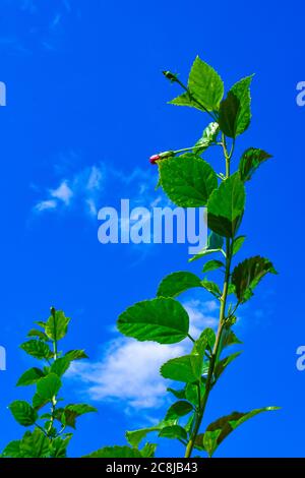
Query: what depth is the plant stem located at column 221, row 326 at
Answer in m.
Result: 1.27 m
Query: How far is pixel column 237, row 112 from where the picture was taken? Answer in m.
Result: 1.45 m
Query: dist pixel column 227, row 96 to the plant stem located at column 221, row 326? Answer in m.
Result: 0.42 m
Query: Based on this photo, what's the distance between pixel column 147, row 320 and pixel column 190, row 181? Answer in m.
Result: 0.24 m
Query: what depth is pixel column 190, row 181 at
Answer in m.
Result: 1.38 m
